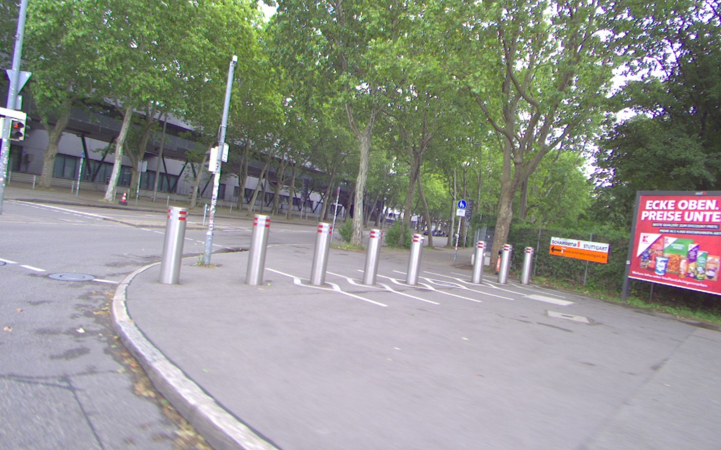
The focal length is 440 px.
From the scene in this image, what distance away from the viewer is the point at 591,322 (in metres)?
9.04

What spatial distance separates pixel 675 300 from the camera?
13.6m

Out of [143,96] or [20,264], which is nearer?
[20,264]

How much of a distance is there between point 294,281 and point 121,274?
3.31 metres

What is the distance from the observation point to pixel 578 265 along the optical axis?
55.5 ft

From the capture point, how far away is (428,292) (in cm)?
1061

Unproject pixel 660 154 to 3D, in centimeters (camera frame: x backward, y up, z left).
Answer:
(-1971, 312, -1387)

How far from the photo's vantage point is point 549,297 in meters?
12.5

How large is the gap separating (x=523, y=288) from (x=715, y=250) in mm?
5176

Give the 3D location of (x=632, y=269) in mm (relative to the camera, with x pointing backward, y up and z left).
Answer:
(-13697, -1369, -8737)

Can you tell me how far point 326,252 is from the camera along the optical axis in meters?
9.46

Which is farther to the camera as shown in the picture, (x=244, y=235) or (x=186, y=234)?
(x=244, y=235)

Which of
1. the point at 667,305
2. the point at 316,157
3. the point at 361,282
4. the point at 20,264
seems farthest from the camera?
the point at 316,157

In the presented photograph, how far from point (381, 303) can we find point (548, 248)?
41.4 feet

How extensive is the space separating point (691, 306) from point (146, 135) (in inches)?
1614

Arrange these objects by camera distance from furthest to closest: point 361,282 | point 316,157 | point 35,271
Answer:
1. point 316,157
2. point 361,282
3. point 35,271

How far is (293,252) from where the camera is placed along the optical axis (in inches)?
654

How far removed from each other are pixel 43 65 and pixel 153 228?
18.0 meters

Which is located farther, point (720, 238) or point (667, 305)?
point (667, 305)

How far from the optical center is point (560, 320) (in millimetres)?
8733

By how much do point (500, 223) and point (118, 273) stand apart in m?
15.4

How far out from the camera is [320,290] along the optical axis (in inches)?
349

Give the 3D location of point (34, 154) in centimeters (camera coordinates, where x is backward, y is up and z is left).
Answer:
(-4902, 740, 3533)
